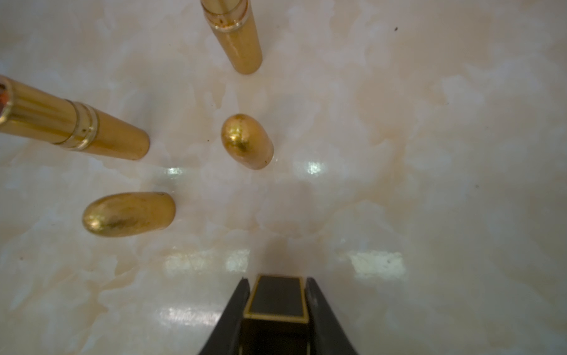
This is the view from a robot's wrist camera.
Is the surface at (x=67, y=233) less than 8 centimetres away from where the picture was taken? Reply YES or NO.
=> NO
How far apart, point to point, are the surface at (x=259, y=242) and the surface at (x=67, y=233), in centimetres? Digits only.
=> 11.3
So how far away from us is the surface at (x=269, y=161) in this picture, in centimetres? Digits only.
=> 10.8
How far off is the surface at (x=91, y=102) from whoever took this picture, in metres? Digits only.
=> 0.124
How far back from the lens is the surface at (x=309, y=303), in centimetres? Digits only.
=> 8.4
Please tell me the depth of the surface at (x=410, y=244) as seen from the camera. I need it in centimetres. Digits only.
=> 10.4
